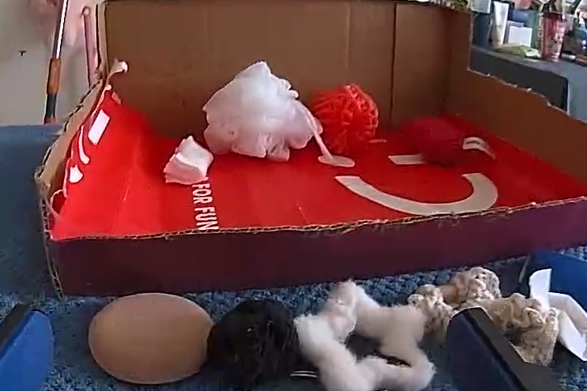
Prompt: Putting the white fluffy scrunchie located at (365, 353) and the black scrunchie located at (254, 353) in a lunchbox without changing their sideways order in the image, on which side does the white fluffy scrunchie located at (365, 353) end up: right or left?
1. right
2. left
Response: 1.

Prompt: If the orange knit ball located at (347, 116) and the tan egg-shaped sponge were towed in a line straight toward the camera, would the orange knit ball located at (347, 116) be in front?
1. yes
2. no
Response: 2.

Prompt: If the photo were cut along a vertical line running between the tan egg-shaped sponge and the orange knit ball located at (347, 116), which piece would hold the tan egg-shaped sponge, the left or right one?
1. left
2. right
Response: 1.

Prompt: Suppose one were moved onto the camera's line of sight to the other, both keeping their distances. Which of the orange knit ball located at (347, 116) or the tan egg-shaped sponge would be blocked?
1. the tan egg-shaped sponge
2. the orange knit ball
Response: 2.

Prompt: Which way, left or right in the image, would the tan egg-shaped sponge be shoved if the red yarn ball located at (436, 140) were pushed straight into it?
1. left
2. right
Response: 1.

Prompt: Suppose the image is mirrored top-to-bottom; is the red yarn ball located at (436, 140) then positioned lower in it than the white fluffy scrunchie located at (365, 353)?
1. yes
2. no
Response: 1.

